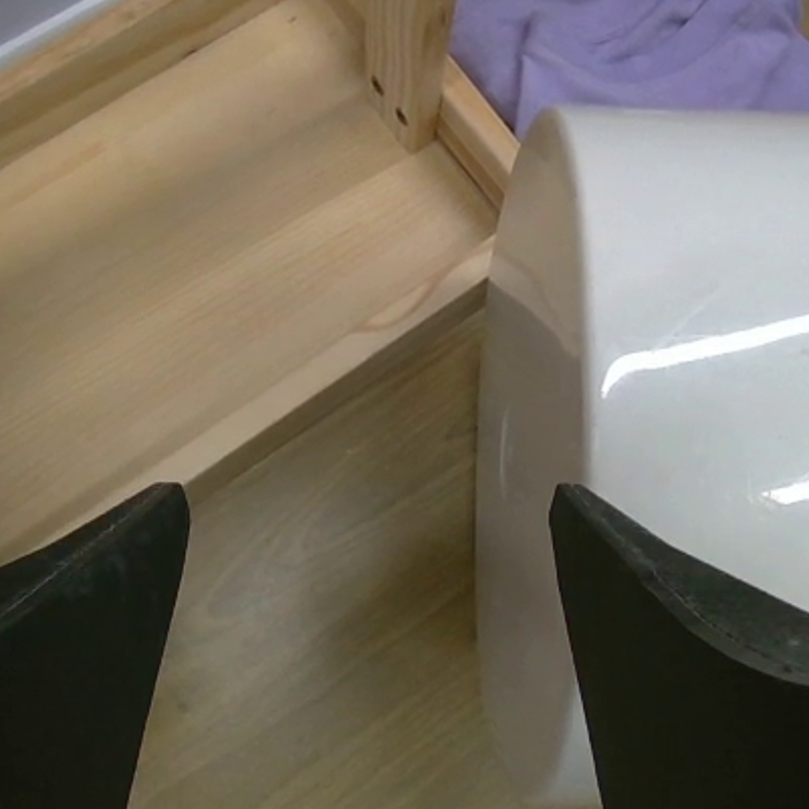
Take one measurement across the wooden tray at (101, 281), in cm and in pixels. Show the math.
True size ≈ 23.9 cm
Edge pixels: (20, 65), (251, 463)
Size in the image = √((251 - 20)² + (463 - 65)²) = 460 px
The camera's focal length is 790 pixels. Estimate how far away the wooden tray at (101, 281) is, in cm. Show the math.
Distance from the camera = focal length × true size / size in the image = 790 × 23.9 / 460 = 41.0 cm
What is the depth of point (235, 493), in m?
0.41
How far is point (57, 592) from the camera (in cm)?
9.6
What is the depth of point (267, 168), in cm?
44.7
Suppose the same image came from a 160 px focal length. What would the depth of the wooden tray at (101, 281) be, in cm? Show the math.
Distance from the camera = focal length × true size / size in the image = 160 × 23.9 / 460 = 8.3 cm
